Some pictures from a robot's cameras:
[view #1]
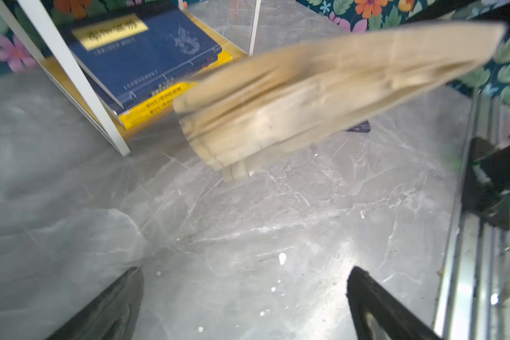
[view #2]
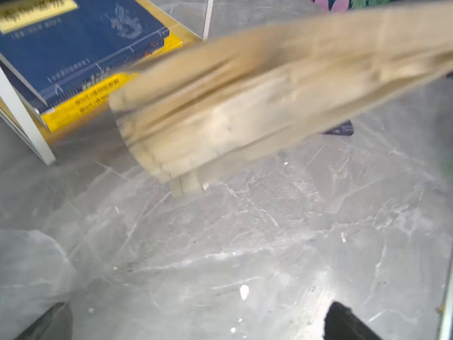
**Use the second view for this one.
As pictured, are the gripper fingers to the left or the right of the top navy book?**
right

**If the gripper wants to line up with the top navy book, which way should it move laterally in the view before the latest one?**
left

